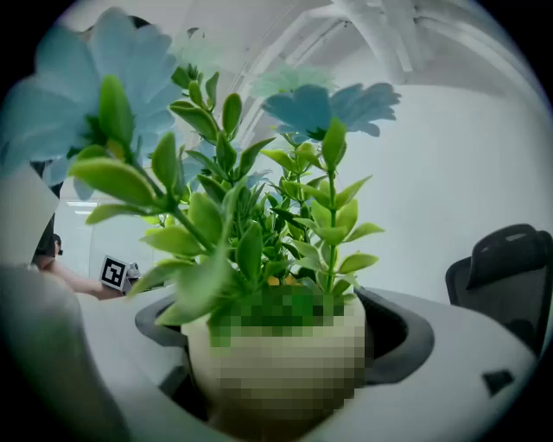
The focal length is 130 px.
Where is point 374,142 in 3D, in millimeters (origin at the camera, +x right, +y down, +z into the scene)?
(556, -447, 580)

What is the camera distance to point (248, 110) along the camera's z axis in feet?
3.695

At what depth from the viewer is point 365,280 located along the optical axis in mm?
606

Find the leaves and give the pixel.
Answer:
(258, 216)

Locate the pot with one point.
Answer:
(276, 366)

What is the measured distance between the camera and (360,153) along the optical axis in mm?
653

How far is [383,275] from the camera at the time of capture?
53.6cm

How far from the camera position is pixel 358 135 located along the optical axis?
65.4 centimetres

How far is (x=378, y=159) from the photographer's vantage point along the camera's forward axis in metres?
0.575

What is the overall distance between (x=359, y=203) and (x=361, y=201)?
0.046ft

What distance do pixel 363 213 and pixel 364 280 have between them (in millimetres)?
374

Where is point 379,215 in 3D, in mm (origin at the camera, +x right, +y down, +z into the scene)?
(533, -28, 579)

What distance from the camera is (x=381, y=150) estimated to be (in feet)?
1.820

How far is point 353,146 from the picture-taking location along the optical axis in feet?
2.242
